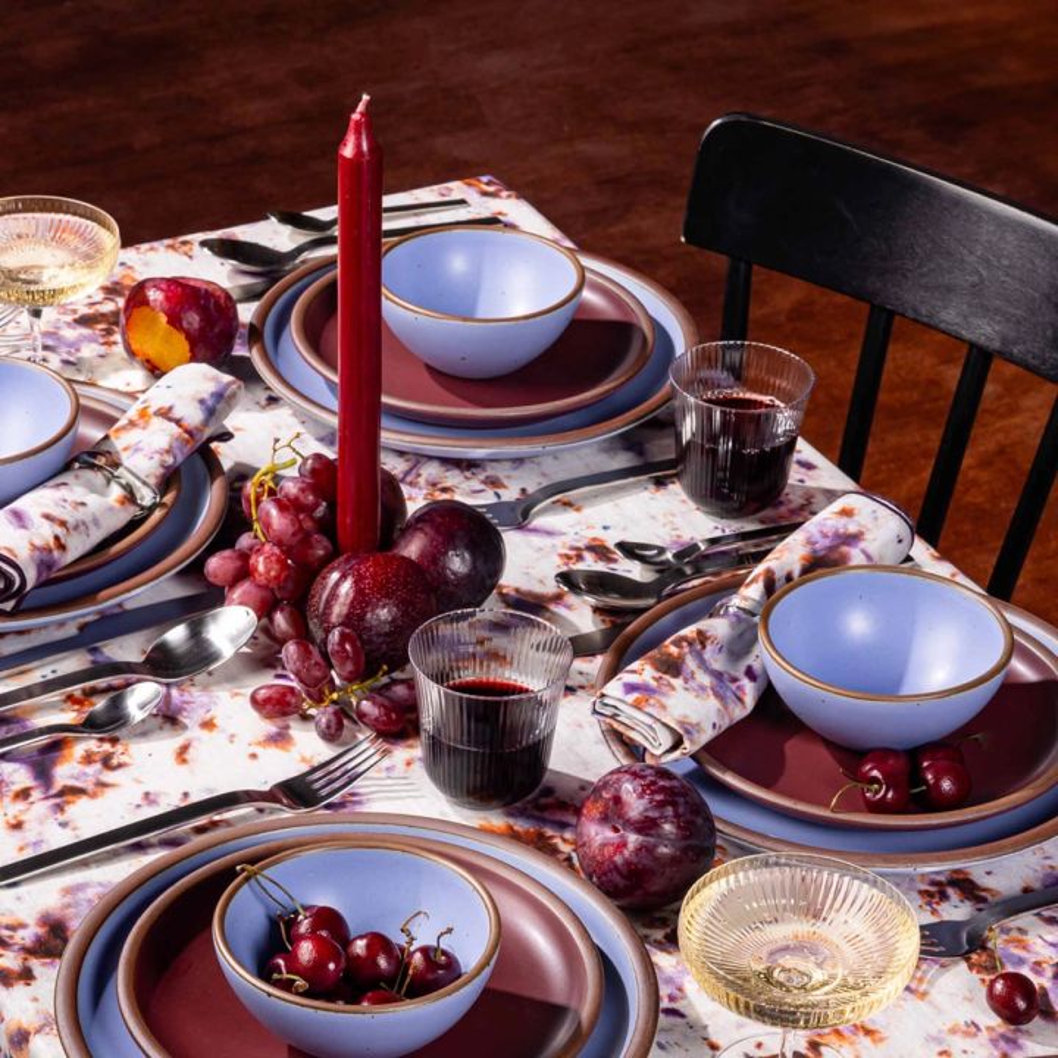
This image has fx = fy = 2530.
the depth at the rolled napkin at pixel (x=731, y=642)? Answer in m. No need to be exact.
approx. 1.3 m
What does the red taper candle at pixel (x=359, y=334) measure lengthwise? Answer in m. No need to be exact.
approx. 0.2 m
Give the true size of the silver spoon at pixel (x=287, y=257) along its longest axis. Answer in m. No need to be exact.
approx. 0.2 m
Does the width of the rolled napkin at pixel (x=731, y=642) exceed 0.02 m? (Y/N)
Y
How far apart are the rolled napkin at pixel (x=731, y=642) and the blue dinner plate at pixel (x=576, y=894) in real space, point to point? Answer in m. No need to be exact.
approx. 0.2 m
